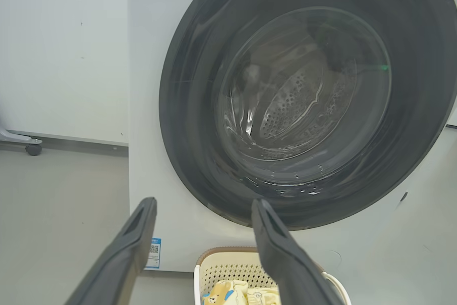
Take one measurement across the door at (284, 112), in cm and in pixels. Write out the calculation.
Real size ≈ 48.9 cm
Endpoints: (159, 112), (450, 112)
Size in the image = 450 - 159 = 291 px
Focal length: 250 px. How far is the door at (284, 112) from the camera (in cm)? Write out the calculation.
Depth = focal length · real size / size in the image = 250 · 48.9 / 291 = 42.0 cm
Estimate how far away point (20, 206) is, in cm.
80.1
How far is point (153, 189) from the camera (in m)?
0.50
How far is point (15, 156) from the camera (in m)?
1.07
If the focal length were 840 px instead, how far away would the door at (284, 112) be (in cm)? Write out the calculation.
Depth = focal length · real size / size in the image = 840 · 48.9 / 291 = 141.2 cm
